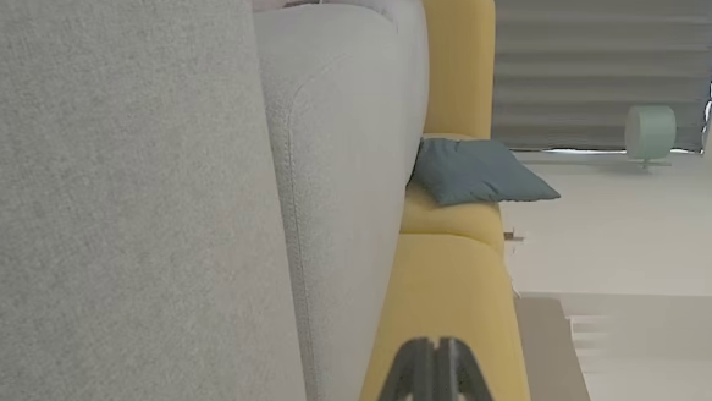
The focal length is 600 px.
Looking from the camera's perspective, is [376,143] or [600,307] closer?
[376,143]

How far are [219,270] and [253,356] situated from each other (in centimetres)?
7.1

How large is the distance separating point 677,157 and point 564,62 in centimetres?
93.2

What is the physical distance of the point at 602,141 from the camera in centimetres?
374.8

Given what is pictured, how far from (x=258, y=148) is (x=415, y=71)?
163.5cm

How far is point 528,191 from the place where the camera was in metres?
2.028

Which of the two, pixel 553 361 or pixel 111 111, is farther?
pixel 553 361

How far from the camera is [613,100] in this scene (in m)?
3.663

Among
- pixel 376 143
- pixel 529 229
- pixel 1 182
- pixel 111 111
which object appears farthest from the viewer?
pixel 529 229

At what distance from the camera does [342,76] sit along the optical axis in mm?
880

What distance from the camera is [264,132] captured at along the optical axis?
18.13 inches

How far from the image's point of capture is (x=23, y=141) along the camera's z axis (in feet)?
0.640

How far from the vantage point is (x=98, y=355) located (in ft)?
0.718

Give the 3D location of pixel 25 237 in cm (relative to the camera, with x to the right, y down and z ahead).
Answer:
(-9.9, 1.2, 19.1)

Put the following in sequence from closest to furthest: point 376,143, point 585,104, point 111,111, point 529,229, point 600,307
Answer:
point 111,111
point 376,143
point 600,307
point 529,229
point 585,104

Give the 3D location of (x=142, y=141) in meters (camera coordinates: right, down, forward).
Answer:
(-0.085, -0.023, 0.259)

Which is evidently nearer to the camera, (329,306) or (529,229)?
(329,306)

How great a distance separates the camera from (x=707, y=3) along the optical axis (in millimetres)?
3428

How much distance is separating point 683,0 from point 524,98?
1.036 meters

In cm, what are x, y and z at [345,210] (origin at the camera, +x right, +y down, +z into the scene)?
(-1.3, 1.4, 77.3)

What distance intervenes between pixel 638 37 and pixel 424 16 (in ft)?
5.215

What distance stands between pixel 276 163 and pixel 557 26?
10.932 ft

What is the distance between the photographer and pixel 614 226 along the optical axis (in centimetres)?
260.3
